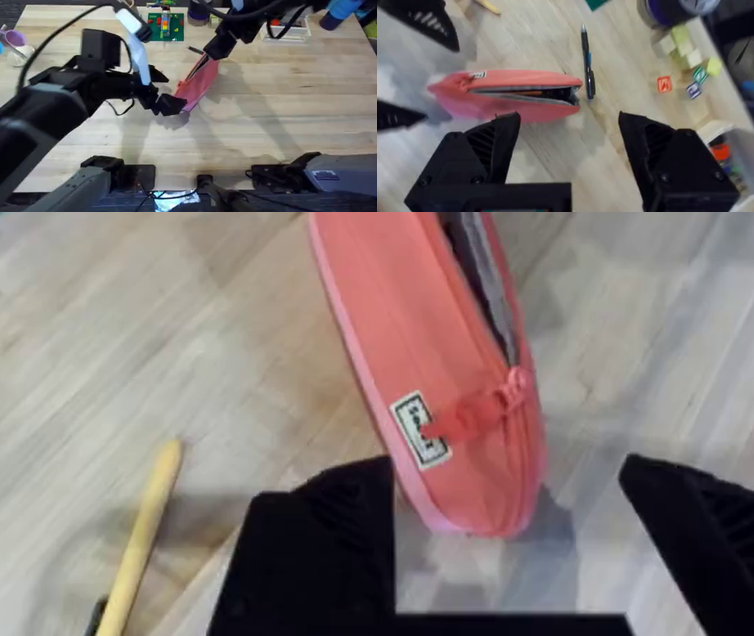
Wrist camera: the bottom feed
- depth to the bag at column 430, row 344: 22.5 cm
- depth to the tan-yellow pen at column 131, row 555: 24.3 cm
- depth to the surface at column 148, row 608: 24.6 cm
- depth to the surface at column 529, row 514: 23.1 cm
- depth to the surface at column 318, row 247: 29.8 cm
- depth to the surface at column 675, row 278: 36.1 cm
